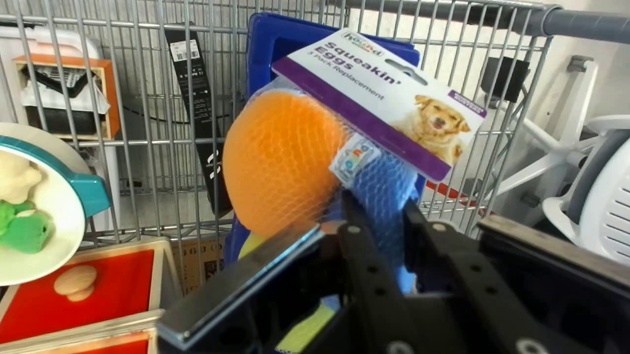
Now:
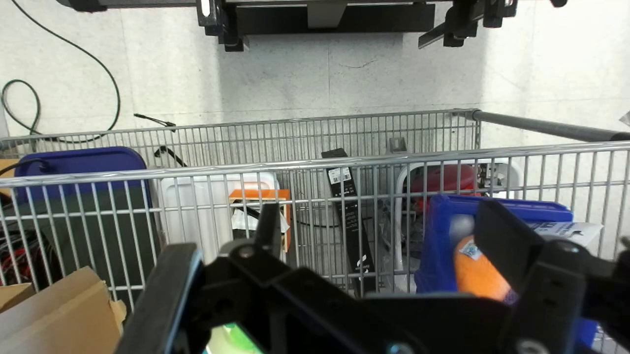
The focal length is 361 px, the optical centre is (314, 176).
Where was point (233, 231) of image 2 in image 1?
[25, 109]
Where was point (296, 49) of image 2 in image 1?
out of view
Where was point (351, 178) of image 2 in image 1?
[199, 56]
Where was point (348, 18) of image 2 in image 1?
out of view
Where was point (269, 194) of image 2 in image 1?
[78, 62]
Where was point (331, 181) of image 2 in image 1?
[175, 57]
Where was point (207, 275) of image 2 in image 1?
on the gripper
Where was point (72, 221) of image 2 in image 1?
out of view
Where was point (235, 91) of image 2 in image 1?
out of view
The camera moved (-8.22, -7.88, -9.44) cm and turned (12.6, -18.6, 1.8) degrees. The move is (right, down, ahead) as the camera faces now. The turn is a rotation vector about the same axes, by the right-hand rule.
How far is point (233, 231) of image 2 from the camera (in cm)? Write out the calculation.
In image 1: (25, 109)
Lens distortion: small
Without the rotation = (25, 109) rotated by (-12.6, 18.6, -1.8) degrees = (184, 200)
Shift in x = 184 - 233 = -49 px
Pixels from centre = 184 - 314 = -130 px
Depth = (focal length * move right - pixels from centre * move ahead) / shift = (361 * (-8.22) - (-130) * (-9.44)) / (-49) = (-2967.42 - 1227.2) / (-49) = -4194.62 / (-49) = 85.6 cm
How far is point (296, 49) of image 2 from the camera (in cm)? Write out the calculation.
In image 1: out of view, so can't triangulate
Depth by eye ~ 111.6 cm
